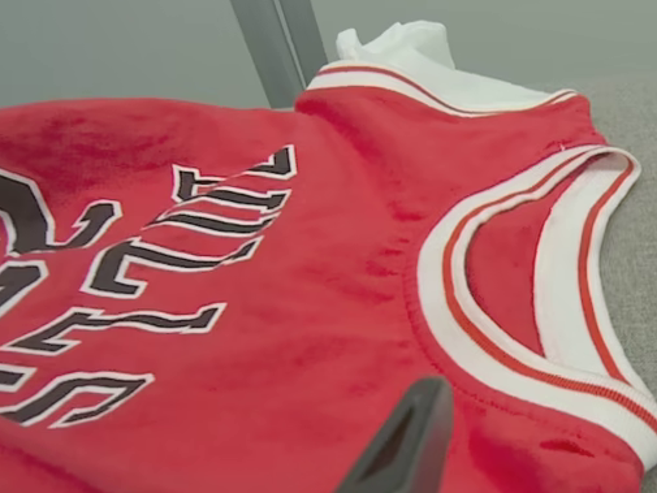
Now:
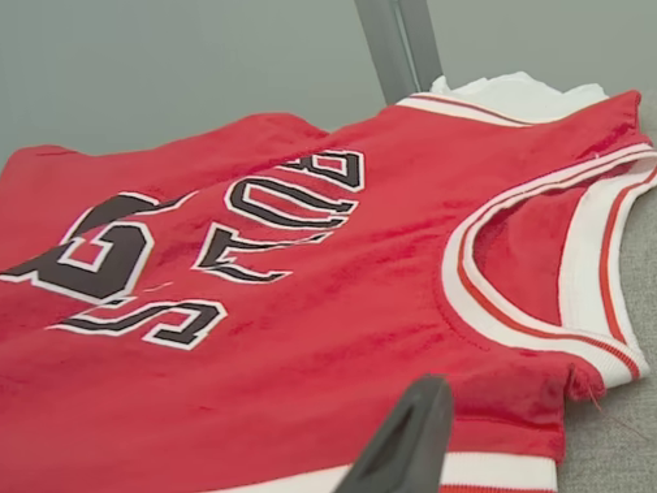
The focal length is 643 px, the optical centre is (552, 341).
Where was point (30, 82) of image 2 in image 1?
out of view
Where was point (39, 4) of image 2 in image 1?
out of view
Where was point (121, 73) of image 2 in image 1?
out of view
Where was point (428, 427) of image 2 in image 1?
on the gripper
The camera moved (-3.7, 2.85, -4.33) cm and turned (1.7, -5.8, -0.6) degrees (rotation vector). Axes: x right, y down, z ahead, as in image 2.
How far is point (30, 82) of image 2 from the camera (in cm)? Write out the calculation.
Match in image 1: out of view, so can't triangulate
Depth ≈ 72.6 cm
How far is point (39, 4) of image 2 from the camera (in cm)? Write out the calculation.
Match in image 1: out of view, so can't triangulate
Depth ≈ 67.3 cm
